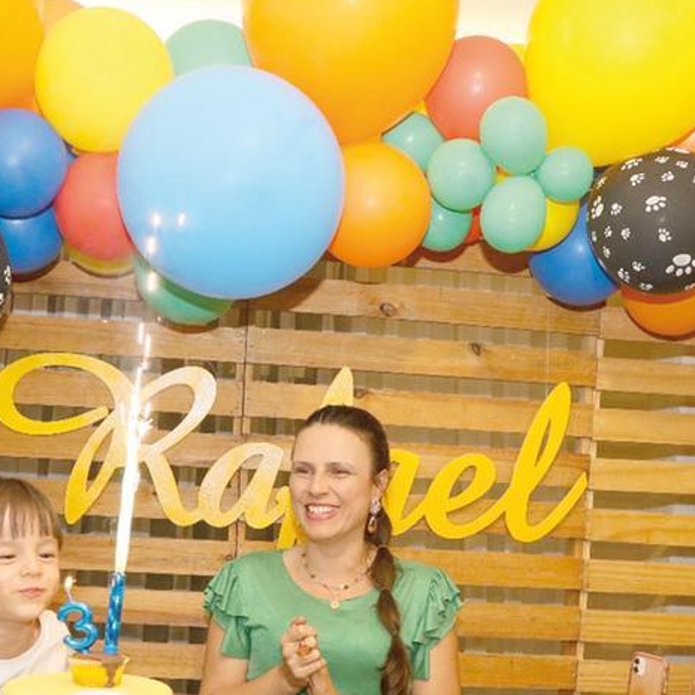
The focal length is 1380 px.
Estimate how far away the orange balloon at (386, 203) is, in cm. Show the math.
Endpoints: (378, 138), (377, 269)
True span ≈ 33.3 cm
Apparent span = √((378 − 377)² + (269 − 138)²) = 131 px
Depth = focal length × true span / apparent span = 1380 × 33.3 / 131 = 350.8 cm
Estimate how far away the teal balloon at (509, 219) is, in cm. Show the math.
Endpoints: (513, 176), (513, 254)
True span ≈ 20.2 cm
Apparent span = 254 − 176 = 78 px
Depth = focal length × true span / apparent span = 1380 × 20.2 / 78 = 357.4 cm
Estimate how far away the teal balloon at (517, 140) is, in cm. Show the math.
Endpoints: (513, 96), (513, 175)
True span ≈ 19.9 cm
Apparent span = 175 − 96 = 79 px
Depth = focal length × true span / apparent span = 1380 × 19.9 / 79 = 347.6 cm
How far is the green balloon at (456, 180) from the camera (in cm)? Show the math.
Endpoints: (461, 138), (461, 212)
True span ≈ 18.9 cm
Apparent span = 212 − 138 = 74 px
Depth = focal length × true span / apparent span = 1380 × 18.9 / 74 = 352.5 cm
